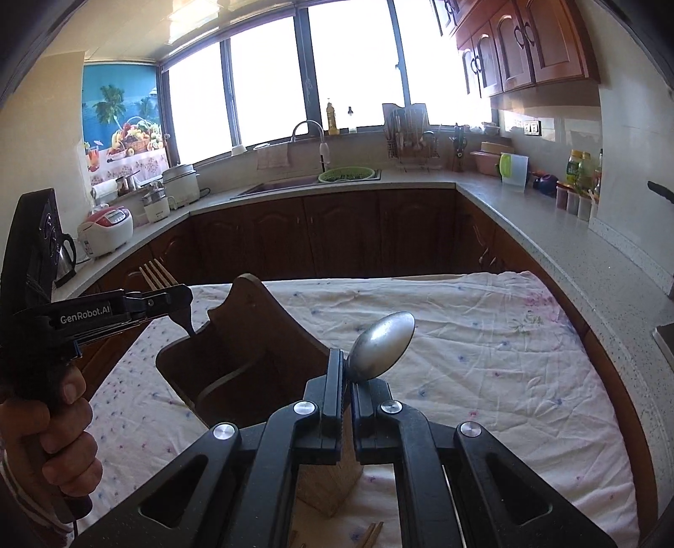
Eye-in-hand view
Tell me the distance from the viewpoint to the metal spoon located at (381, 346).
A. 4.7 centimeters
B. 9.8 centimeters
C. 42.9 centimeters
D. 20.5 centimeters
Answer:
B.
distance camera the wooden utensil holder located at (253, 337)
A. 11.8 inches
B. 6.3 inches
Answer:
B.
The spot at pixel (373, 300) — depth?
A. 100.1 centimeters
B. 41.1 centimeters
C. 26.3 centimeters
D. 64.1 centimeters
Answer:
B.
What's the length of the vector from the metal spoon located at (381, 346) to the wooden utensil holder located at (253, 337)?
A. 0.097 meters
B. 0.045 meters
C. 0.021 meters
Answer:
A.
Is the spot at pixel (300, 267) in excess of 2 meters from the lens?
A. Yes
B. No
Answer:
B.
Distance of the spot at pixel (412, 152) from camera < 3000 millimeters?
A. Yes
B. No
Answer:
A.
